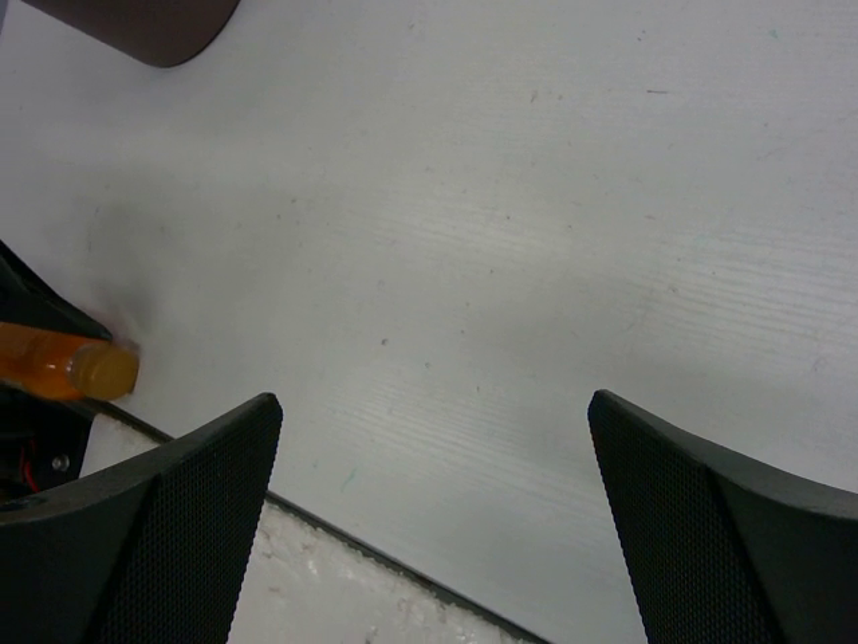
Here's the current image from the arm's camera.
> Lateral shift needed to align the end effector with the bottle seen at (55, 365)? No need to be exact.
Should be 11 inches to the left.
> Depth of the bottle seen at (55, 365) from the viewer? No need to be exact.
It's 15 inches away.
